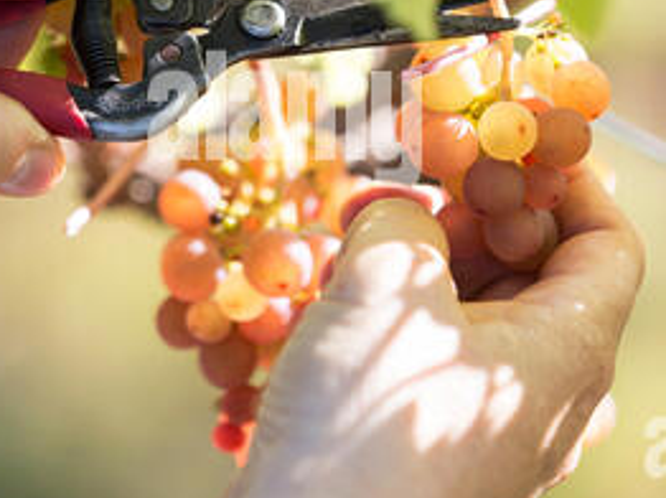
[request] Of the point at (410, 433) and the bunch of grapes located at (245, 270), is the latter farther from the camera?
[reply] Yes
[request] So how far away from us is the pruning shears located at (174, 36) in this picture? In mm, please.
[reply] Somewhere near 494 mm.
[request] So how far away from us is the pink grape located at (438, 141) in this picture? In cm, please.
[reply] Its depth is about 48.4 cm.
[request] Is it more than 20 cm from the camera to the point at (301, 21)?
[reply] Yes
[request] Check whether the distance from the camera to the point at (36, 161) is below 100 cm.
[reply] Yes
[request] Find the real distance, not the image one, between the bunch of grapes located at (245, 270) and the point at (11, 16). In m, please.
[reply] That's roughly 0.088 m.
